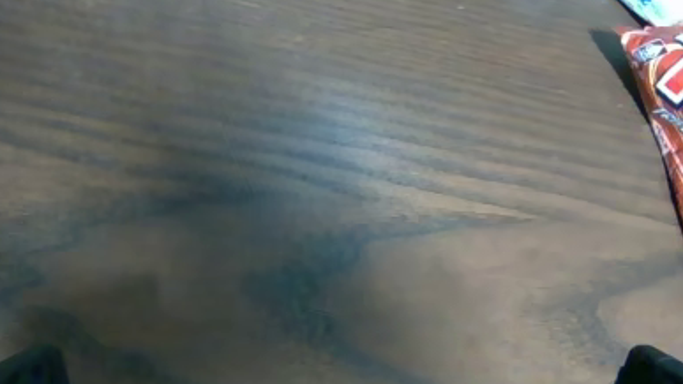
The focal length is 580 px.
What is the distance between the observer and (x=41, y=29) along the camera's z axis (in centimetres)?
19.7

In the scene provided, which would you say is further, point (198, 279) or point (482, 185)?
point (482, 185)

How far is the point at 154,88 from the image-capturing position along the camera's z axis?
20.1cm

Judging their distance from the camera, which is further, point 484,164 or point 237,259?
point 484,164

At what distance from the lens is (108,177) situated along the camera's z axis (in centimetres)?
18.6

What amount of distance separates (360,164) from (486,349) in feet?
0.259

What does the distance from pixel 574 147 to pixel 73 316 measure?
201 millimetres

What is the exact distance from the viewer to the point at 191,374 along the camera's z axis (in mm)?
173

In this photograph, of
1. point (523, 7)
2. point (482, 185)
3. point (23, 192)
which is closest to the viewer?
point (23, 192)

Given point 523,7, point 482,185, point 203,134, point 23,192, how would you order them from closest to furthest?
point 23,192 → point 203,134 → point 482,185 → point 523,7

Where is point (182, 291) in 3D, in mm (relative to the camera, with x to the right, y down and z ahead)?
(-50, 31, 180)

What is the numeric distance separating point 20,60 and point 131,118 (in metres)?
0.042

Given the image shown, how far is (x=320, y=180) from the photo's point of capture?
20.6cm

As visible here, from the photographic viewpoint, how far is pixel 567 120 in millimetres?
247

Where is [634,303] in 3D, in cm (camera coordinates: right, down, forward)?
(11.4, 4.4, 22.4)

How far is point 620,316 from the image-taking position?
0.220 meters

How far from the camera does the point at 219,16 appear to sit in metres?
0.218

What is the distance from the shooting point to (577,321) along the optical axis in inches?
8.46

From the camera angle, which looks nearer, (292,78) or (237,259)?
(237,259)

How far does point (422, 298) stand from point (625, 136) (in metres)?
0.127

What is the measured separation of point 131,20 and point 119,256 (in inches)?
3.49

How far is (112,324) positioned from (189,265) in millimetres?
29

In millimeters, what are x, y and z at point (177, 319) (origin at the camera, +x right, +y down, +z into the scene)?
(-51, 39, 177)
